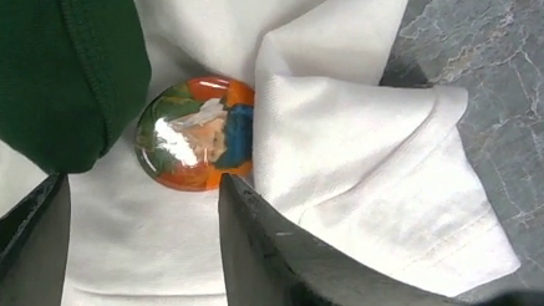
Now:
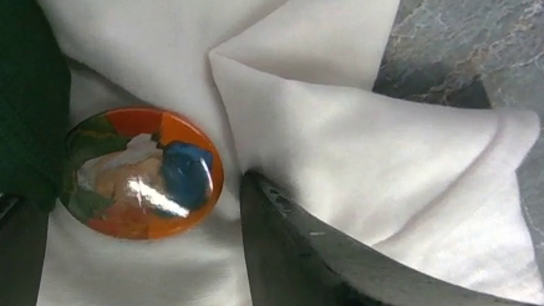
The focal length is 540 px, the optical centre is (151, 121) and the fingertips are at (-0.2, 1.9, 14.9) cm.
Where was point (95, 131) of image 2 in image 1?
[176, 97]
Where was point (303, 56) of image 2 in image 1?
[326, 48]
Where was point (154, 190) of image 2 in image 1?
[217, 145]
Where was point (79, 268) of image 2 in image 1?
[152, 219]
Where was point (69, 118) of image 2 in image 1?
[148, 93]
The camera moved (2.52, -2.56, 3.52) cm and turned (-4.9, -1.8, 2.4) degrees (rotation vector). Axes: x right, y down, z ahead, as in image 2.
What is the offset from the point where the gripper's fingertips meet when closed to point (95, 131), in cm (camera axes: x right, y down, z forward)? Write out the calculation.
In image 1: (176, 97)
Lens distortion: small
Corrected for the turn = (176, 97) rotated by (4.9, 1.8, -2.4) degrees = (191, 49)
Parallax in x = 191 - 95 = 96 px
Pixels from centre = 191 - 151 = 40 px
Depth = (focal length * move right - pixels from centre * move ahead) / parallax = (540 * 2.52 - 40 * 3.52) / 96 = (1360.8 - 140.8) / 96 = 1220 / 96 = 12.7 cm
Right of the camera = (x - centre x) * depth / focal length = (95 - 151) * 12.7 / 540 = -1.3 cm
Down from the camera = (y - centre y) * depth / focal length = (131 - 121) * 12.7 / 540 = 0.2 cm
From the fingertips = (right, down, depth) - fingertips = (-1.3, 0.2, 12.7) - (-0.2, 1.9, 14.9) = (-1.1, -1.7, -2.2) cm
Is that point where the fingertips would close? no
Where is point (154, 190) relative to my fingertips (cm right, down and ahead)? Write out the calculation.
In image 1: (217, 145)
Lens distortion: small
Corrected for the turn = (217, 145) rotated by (4.9, 1.8, -2.4) degrees = (234, 96)
Parallax in y = 96 - 190 = -94 px
Pixels from centre = 96 - 121 = -25 px
Depth = (focal length * move down - pixels from centre * move ahead) / parallax = (540 * (-2.56) - (-25) * 3.52) / (-94) = (-1382.4 - (-88)) / (-94) = -1294.4 / (-94) = 13.8 cm
Right of the camera = (x - centre x) * depth / focal length = (154 - 151) * 13.8 / 540 = 0.1 cm
Down from the camera = (y - centre y) * depth / focal length = (190 - 121) * 13.8 / 540 = 1.8 cm
From the fingertips = (right, down, depth) - fingertips = (0.1, 1.8, 13.8) - (-0.2, 1.9, 14.9) = (0.3, -0.1, -1.1) cm
Is that point where the fingertips would close? maybe
